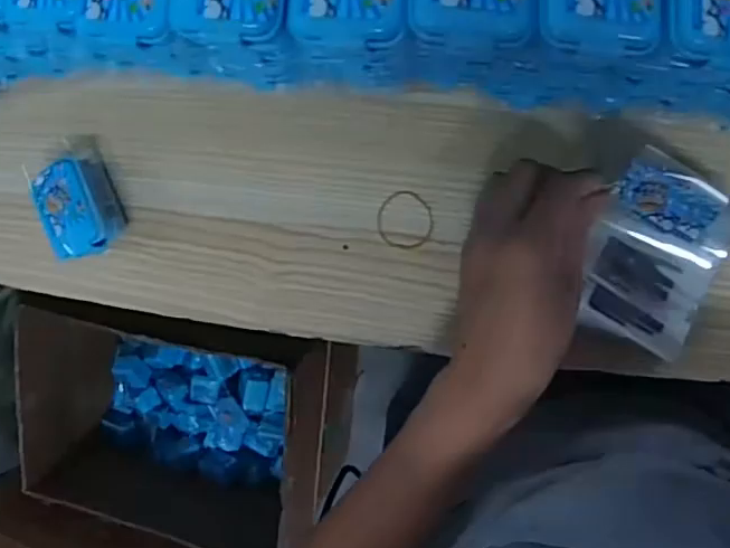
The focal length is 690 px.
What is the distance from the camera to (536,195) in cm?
31.3

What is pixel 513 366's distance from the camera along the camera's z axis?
30.3cm

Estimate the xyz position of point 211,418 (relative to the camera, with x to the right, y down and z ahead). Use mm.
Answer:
(-248, 237, 1087)

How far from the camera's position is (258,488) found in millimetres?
1107

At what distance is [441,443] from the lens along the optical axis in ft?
1.02

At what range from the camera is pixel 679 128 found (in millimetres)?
363

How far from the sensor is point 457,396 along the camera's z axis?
314 mm

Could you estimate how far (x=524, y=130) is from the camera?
1.246 feet

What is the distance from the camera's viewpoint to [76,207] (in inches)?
15.65

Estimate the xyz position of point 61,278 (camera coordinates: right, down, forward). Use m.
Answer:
(-0.220, 0.006, 0.468)

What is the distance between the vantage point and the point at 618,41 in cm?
20.3
